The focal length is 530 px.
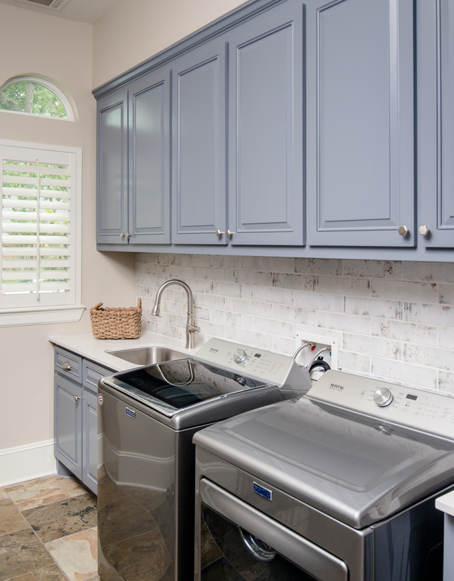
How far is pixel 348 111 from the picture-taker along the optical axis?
5.37 feet

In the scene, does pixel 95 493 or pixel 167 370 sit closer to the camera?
pixel 167 370

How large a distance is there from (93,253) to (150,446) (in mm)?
1933

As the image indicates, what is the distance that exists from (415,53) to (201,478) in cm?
134

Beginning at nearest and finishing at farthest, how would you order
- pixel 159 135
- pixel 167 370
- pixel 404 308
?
pixel 404 308, pixel 167 370, pixel 159 135

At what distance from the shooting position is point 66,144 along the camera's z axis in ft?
11.1

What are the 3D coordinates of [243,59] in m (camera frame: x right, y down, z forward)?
(0.06, -0.89, 2.08)

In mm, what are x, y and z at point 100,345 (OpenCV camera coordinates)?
(-726, 318, 3050)

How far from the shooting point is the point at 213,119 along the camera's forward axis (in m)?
2.27

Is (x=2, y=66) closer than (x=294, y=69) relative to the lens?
No

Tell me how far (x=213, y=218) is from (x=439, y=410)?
121cm

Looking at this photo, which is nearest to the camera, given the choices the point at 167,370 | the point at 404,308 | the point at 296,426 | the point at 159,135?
the point at 296,426

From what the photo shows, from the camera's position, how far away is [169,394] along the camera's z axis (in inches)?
76.5

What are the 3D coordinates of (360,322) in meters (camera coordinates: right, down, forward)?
(0.51, 0.12, 2.01)

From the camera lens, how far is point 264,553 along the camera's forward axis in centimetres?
137

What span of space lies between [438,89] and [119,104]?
2168 millimetres

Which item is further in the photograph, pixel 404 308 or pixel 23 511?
pixel 23 511

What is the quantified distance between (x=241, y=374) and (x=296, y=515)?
97 cm

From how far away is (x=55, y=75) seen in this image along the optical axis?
334cm

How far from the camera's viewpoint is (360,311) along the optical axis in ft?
6.62

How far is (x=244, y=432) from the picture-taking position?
5.10 feet

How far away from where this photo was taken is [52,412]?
3.43m

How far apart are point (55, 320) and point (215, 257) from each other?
1.23 m
